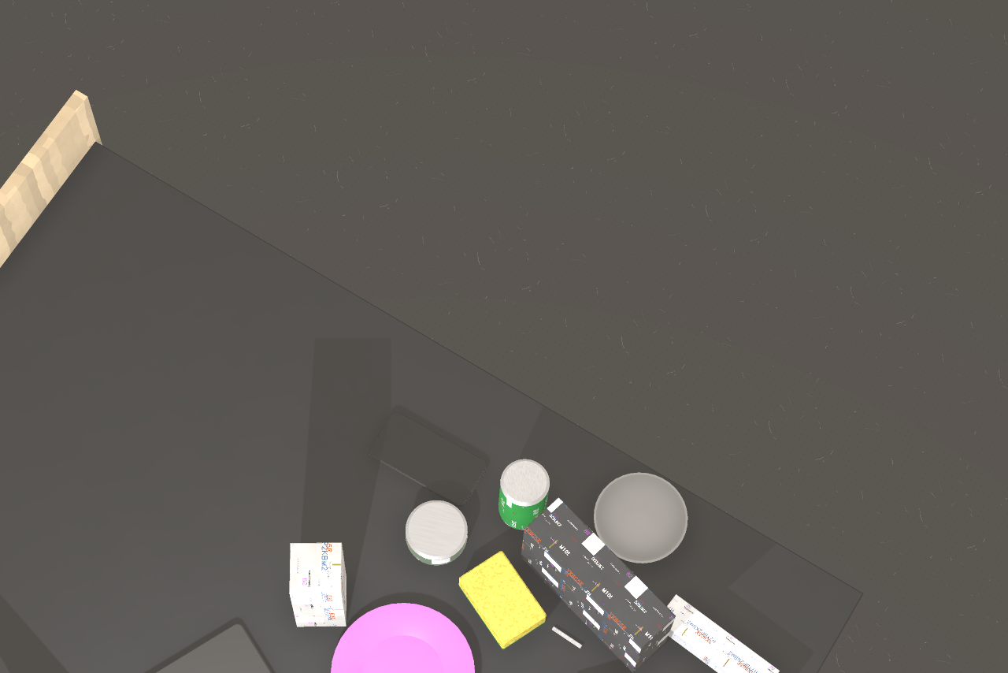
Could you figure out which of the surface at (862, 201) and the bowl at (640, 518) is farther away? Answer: surface at (862, 201)
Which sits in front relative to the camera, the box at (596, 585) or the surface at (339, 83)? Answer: box at (596, 585)
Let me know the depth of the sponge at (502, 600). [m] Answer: 3.23
